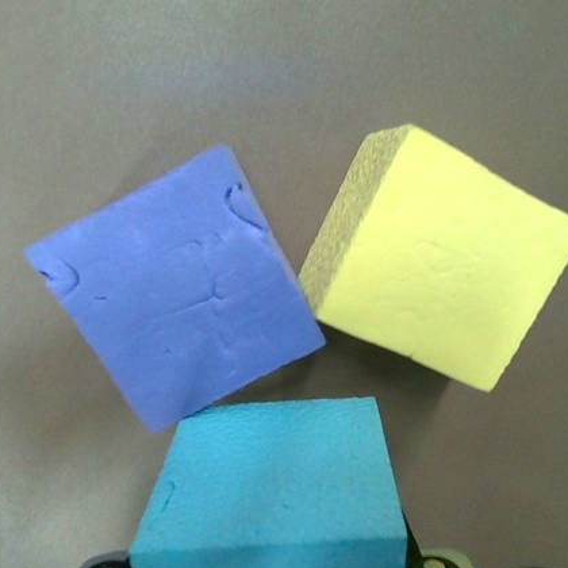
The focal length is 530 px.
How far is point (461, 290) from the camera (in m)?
0.152
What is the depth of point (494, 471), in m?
0.242
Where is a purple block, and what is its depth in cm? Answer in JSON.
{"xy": [173, 318], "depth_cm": 14.3}
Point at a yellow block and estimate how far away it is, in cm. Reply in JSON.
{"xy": [442, 258], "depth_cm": 14.9}
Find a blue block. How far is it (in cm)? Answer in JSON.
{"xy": [268, 522], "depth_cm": 11.3}
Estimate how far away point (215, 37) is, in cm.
17.6
